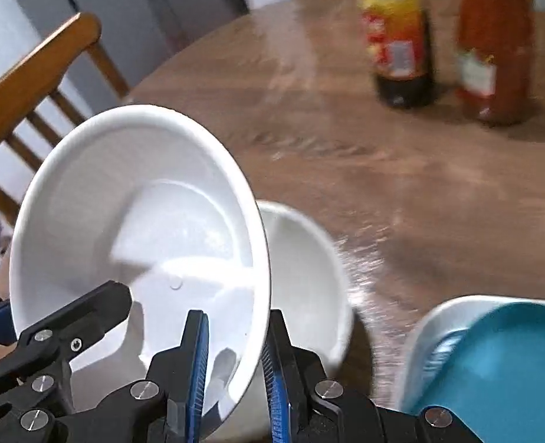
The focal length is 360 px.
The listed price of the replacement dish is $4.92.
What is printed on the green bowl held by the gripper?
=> The bowl held by the gripper is white, not green.
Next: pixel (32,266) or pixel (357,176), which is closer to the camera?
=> pixel (32,266)
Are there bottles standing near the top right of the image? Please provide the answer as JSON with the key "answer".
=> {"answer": "yes"}
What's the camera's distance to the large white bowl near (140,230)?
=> 162 mm
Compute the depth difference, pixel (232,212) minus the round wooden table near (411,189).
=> -129 mm
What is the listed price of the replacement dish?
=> $4.92
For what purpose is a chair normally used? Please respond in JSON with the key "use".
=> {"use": "sitting"}
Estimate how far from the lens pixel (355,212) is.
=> 264 mm
